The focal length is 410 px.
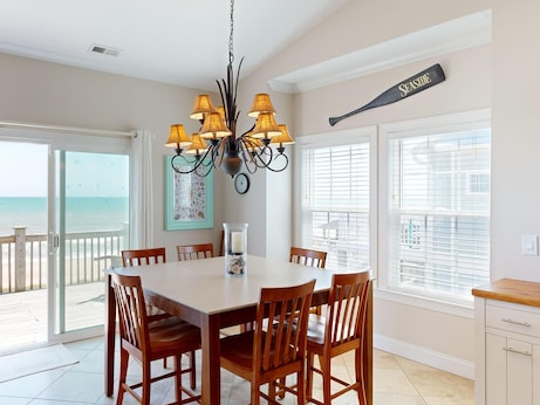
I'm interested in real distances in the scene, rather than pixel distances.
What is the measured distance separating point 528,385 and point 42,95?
4307mm

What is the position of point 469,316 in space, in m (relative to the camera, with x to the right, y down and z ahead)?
(1.60, 0.93, 3.40)

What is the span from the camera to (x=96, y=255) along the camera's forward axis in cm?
418

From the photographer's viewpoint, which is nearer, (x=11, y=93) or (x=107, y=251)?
(x=11, y=93)

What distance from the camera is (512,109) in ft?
9.10

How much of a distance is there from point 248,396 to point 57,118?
3062 millimetres

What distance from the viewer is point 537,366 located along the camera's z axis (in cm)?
223

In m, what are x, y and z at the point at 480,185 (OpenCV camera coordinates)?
(1.66, -0.13, 3.39)

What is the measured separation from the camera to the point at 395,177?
155 inches

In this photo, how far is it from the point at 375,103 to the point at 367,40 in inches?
24.1

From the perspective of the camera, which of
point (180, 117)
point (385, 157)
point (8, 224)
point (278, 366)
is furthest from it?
point (8, 224)

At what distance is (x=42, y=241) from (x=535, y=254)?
6.04m

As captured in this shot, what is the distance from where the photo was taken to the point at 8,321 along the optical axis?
451 centimetres

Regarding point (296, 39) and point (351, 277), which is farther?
point (296, 39)

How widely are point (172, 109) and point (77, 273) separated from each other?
2103 mm

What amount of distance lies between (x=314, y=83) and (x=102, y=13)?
2236mm

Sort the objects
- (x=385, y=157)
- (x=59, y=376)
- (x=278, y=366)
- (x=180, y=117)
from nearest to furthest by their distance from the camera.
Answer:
(x=278, y=366) < (x=59, y=376) < (x=385, y=157) < (x=180, y=117)

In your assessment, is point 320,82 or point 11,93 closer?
point 11,93

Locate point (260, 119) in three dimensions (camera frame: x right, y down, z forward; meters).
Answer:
(-0.06, -0.49, 2.46)

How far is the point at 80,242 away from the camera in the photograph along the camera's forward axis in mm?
4048

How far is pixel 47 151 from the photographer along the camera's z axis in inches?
150

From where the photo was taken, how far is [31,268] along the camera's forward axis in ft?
18.9

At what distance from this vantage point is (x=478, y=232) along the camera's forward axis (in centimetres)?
342
